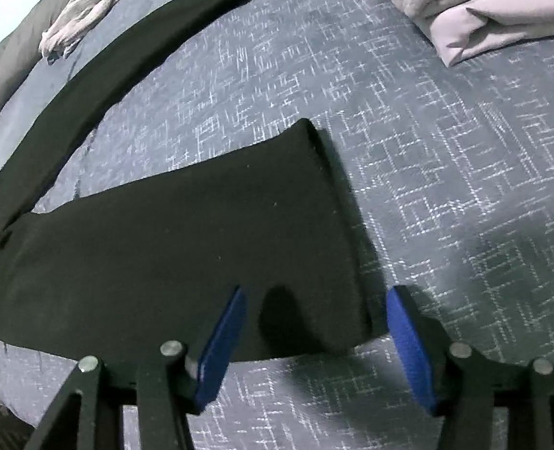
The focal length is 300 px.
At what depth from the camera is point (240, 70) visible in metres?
0.216

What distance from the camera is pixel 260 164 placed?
6.63 inches

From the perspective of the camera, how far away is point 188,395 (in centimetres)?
6.8

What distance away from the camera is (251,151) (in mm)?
174

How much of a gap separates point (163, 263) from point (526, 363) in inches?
8.30

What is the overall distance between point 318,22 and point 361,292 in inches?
7.95

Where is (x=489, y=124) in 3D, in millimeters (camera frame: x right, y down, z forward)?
(108, -52, 118)

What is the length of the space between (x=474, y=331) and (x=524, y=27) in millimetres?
181

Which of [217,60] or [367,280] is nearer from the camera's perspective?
[367,280]

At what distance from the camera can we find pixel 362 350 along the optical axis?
12.0 centimetres

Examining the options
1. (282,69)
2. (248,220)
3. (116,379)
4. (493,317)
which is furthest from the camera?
(282,69)

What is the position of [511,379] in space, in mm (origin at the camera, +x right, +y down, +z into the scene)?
(63, 45, 55)

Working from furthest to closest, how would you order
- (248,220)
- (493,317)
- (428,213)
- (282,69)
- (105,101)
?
(105,101) > (282,69) > (248,220) > (428,213) > (493,317)

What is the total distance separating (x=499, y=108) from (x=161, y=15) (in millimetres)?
397

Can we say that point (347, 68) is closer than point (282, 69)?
Yes

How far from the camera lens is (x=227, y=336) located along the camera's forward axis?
0.318ft

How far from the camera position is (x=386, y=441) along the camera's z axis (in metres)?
0.101

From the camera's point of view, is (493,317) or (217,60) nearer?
(493,317)

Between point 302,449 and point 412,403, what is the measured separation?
0.190ft

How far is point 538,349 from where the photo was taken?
0.268 ft

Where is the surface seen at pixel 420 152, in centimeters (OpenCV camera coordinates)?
(7.1, -3.6, 13.3)

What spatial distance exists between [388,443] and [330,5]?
0.298 metres

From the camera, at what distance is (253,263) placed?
0.508 ft
